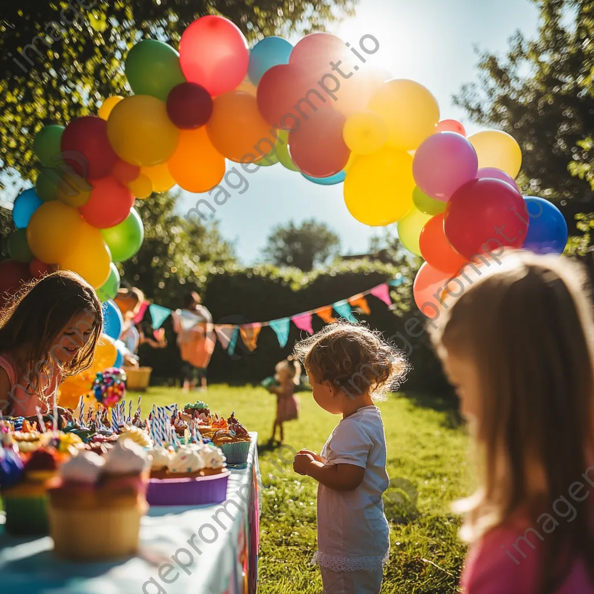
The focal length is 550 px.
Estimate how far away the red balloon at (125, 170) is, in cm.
395.3
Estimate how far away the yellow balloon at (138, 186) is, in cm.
412.5
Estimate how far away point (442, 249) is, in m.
3.500
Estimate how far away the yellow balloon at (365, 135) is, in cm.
338.5
